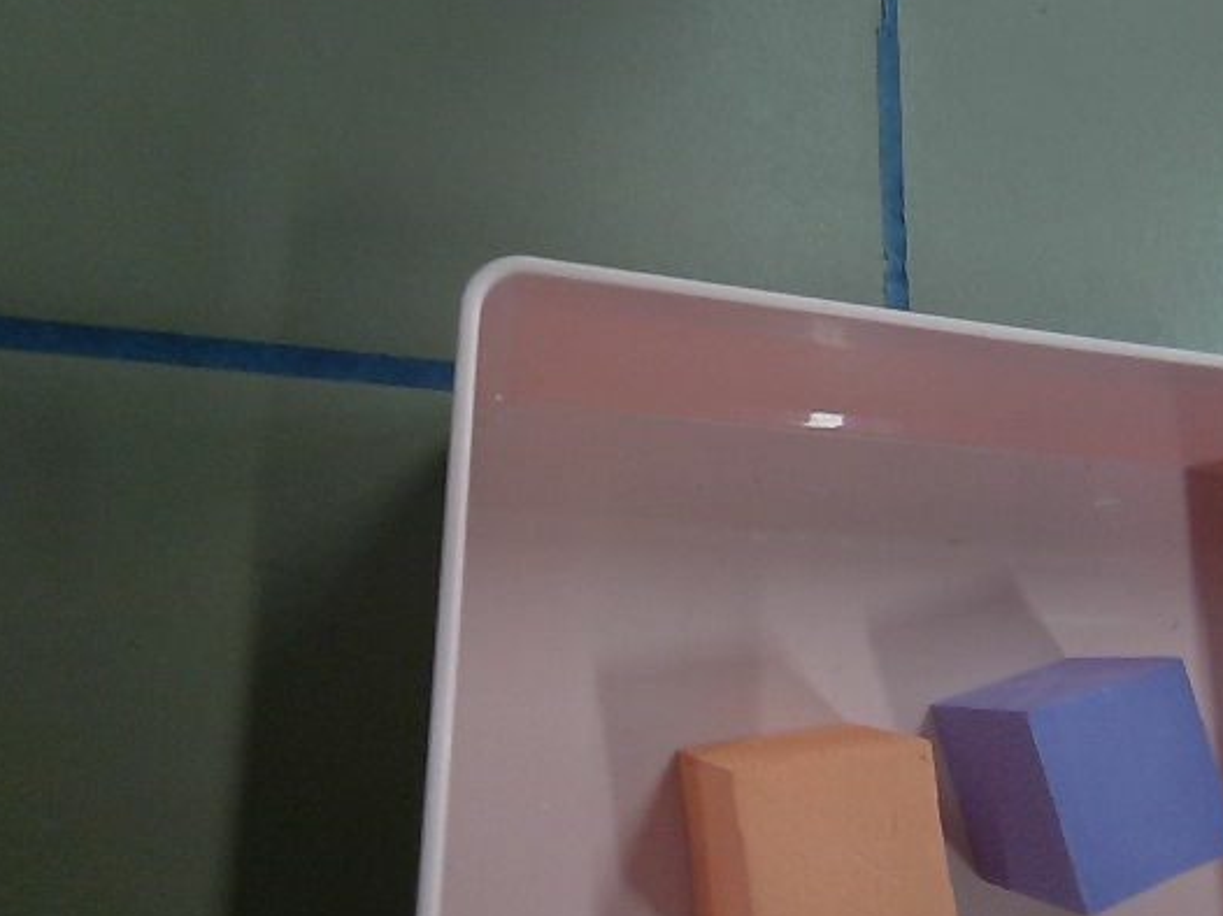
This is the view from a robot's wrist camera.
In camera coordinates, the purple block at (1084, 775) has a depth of 32 centimetres.
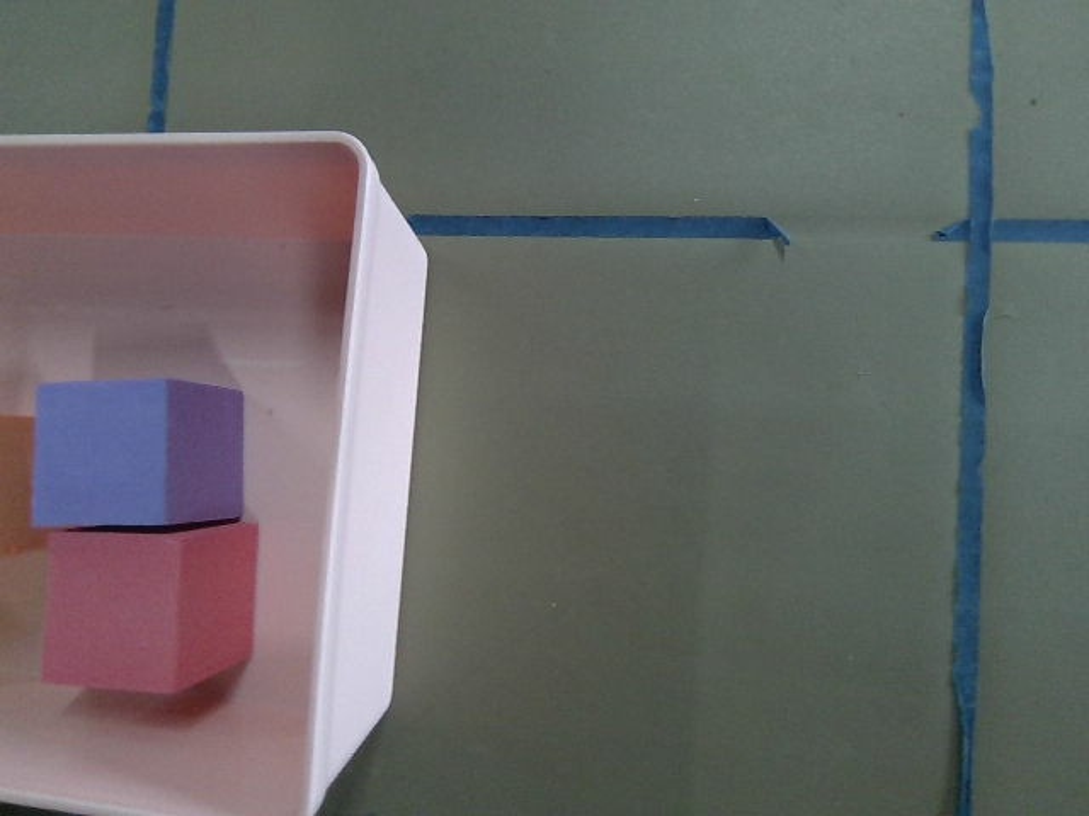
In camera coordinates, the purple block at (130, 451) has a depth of 32 centimetres.
